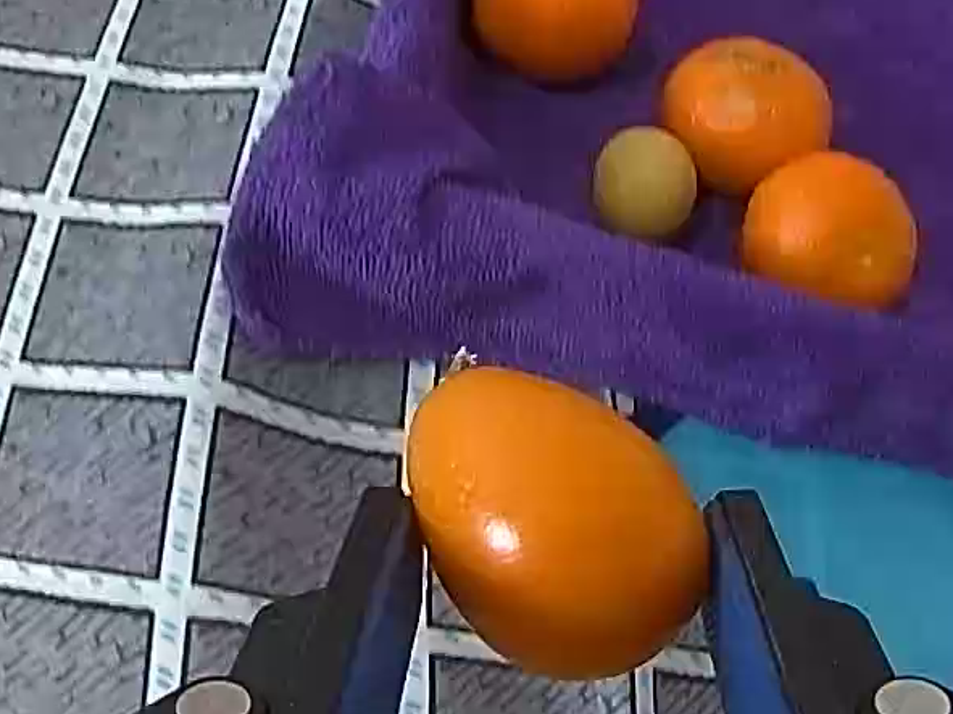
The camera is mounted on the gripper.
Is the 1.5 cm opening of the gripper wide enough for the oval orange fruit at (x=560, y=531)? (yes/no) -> no
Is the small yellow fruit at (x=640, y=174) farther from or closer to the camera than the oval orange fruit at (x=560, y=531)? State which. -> farther
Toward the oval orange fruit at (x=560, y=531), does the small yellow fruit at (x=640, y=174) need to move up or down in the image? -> down
